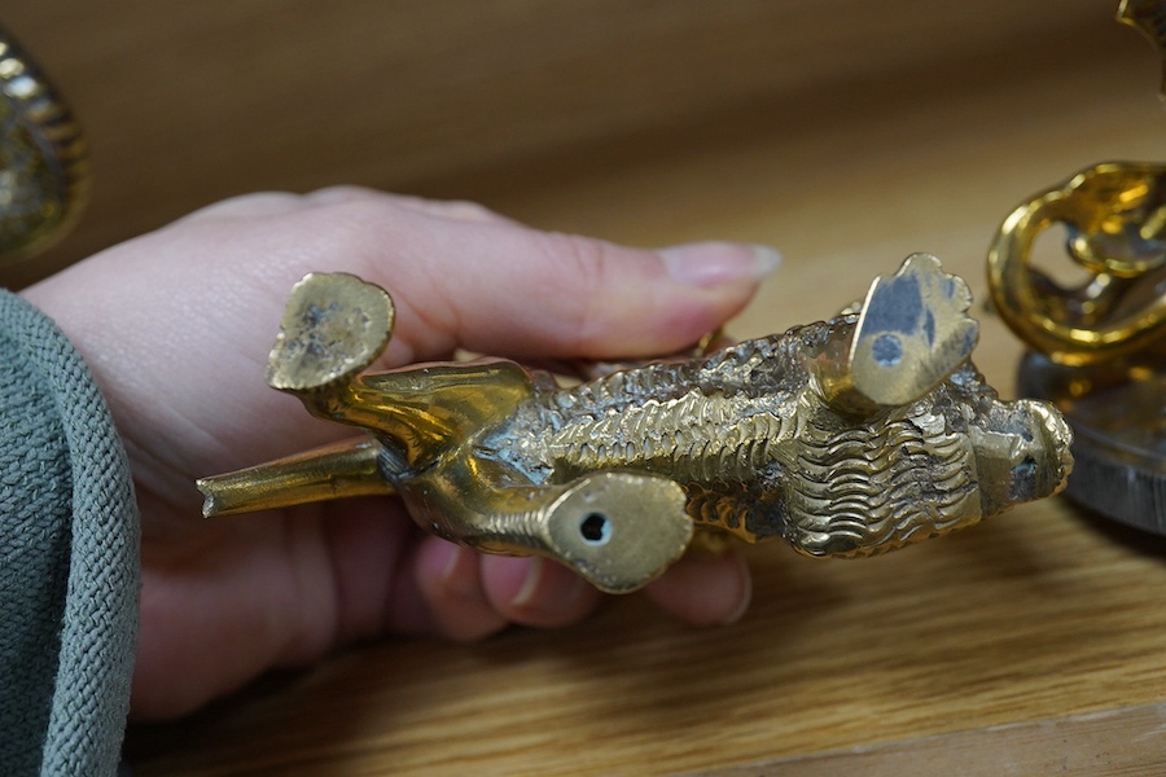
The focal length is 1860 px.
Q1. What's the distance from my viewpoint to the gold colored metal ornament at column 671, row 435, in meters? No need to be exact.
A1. Around 0.29 meters.

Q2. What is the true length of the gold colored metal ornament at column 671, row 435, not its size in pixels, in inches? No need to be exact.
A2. Roughly 5 inches.

